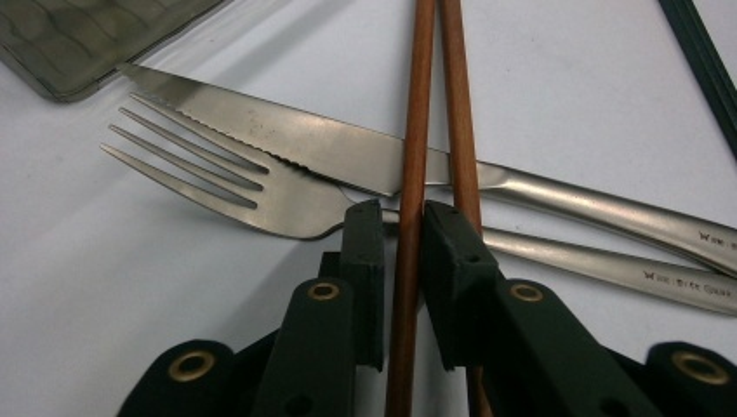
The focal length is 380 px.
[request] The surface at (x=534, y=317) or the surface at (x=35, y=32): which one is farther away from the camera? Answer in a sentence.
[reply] The surface at (x=35, y=32) sits farther back.
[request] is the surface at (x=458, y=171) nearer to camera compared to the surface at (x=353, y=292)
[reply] No
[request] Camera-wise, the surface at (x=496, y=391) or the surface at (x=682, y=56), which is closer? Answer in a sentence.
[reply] It looks like the surface at (x=496, y=391) is nearer.
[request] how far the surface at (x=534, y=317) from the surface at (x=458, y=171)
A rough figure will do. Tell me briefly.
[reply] Around 6 cm, point to point.
